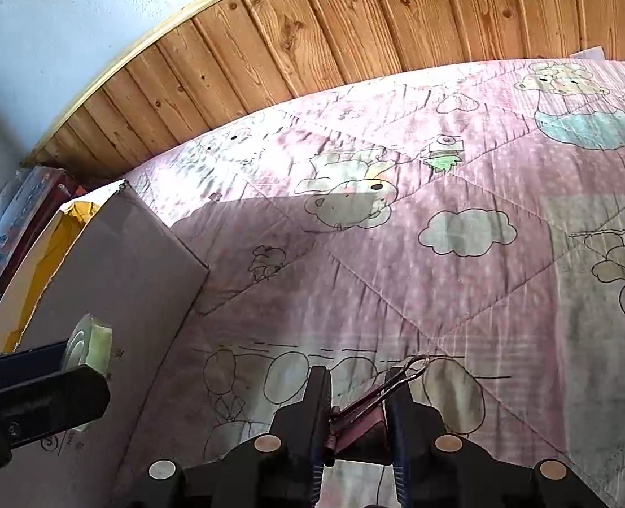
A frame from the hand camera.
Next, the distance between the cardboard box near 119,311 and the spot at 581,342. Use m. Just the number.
0.301

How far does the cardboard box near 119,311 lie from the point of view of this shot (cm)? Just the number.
22.6

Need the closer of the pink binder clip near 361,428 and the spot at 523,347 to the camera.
pink binder clip near 361,428

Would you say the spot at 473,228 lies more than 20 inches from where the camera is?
Nope

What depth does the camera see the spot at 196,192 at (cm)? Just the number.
43.7

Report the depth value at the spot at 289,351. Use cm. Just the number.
22.0

